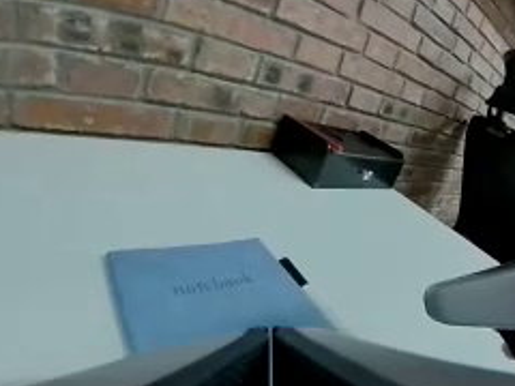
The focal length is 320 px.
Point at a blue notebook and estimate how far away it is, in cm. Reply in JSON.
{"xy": [181, 294], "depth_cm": 23.3}
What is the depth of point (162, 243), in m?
0.29
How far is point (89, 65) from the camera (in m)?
0.40
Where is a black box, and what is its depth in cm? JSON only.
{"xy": [325, 157], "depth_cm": 51.9}
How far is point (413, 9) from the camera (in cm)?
67.2
